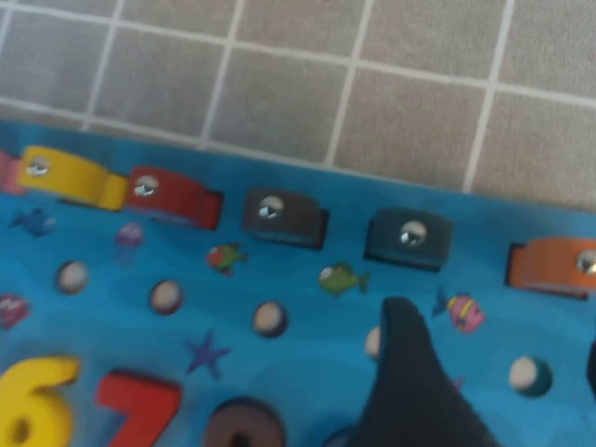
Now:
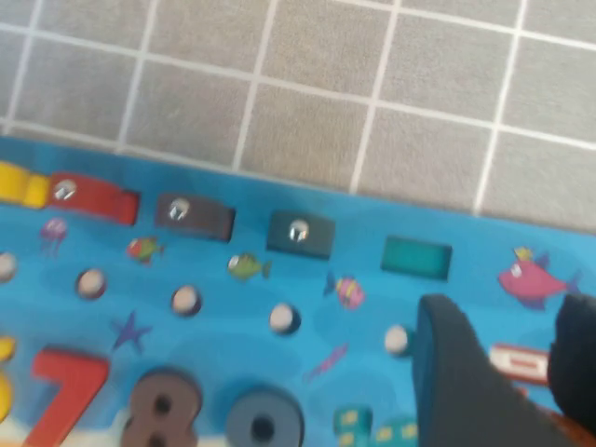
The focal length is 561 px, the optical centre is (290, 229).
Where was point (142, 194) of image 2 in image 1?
[225, 194]
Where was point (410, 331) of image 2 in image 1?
[540, 363]
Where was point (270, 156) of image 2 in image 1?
[368, 152]
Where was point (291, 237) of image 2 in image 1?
[403, 242]
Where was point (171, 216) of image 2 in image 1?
[262, 216]
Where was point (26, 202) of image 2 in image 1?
[101, 205]
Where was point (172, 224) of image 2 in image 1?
[262, 226]
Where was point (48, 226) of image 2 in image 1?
[124, 231]
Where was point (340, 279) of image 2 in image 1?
[453, 297]
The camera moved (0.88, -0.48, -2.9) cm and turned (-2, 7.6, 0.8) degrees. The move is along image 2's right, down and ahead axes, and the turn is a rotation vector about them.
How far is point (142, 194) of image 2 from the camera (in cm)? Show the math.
Same point in image 1: (225, 194)
Lens distortion: small
With the camera's turn undone = (225, 194) rotated by (2, -7.6, -0.8) degrees = (147, 175)
Shift in y = 175 − 194 = -19 px
Pixels from centre = 175 − 229 = -54 px
Depth = (focal length × move down − pixels from centre × move ahead) / shift = (561 × (-0.48) − (-54) × (-2.9)) / (-19) = (-269.28 − 156.6) / (-19) = -425.88 / (-19) = 22.4 cm
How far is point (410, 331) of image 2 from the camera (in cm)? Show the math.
Same point in image 1: (540, 363)
Lens distortion: small
With the camera's turn undone = (540, 363) rotated by (2, -7.6, -0.8) degrees = (455, 334)
Shift in x = 455 − 410 = 45 px
Pixels from centre = 455 − 290 = 165 px
Depth = (focal length × move right − pixels from centre × move ahead) / shift = (561 × 0.88 − 165 × (-2.9)) / 45 = (493.68 − (-478.5)) / 45 = 972.18 / 45 = 21.6 cm
